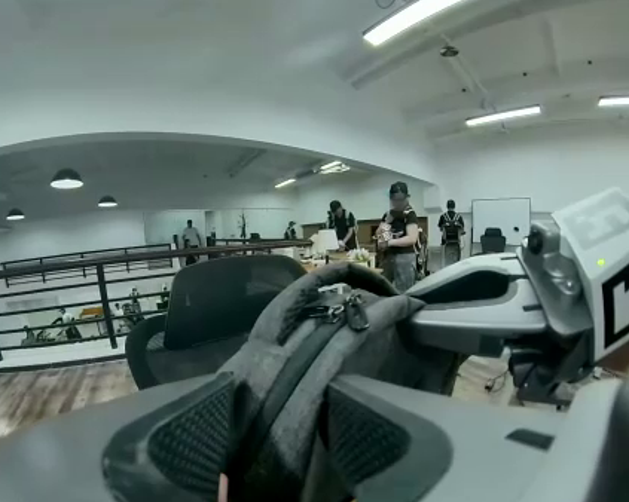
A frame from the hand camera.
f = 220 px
[request] What is the depth value of the point at x=402, y=192?
[reply] 2.10 m.
[request] Estimate the camera's range to the point at x=283, y=104.
[reply] 2.54 m.
[request] Which of the two, the point at x=186, y=80 or the point at x=252, y=274, is further from the camera?
[reply] The point at x=186, y=80.
[request] Where along the depth axis is the point at x=271, y=135, counting from the camera?
[reply] 2.44 m.
